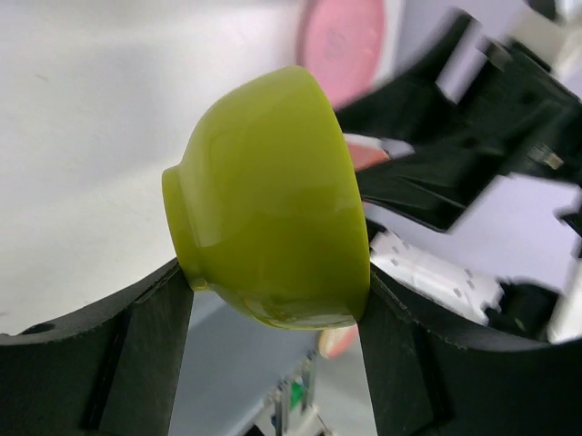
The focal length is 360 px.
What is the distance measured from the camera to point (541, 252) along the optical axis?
70.8 centimetres

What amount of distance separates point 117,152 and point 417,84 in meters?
0.29

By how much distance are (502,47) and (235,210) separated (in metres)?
0.22

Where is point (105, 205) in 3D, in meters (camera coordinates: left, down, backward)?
(0.192, -0.015, -0.370)

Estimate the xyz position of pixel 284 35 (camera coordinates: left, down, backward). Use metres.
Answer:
(0.007, -0.238, -0.456)

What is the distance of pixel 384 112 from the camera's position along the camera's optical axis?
0.901 ft

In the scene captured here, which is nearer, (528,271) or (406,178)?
(406,178)

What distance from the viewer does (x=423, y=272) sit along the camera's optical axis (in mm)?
542

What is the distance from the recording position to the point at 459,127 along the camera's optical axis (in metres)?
0.25

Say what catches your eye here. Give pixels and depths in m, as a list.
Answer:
- bowl [273,200]: 0.103 m

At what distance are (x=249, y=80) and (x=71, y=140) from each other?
21.8 centimetres

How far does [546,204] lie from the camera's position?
66.6 cm

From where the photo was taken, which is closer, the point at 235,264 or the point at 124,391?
the point at 124,391

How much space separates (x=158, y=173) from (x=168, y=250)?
4.26 inches

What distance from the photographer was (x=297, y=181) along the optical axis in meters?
0.10

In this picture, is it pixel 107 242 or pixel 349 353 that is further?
pixel 349 353

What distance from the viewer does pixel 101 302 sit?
0.09 m

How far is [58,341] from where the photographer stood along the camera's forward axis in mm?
62
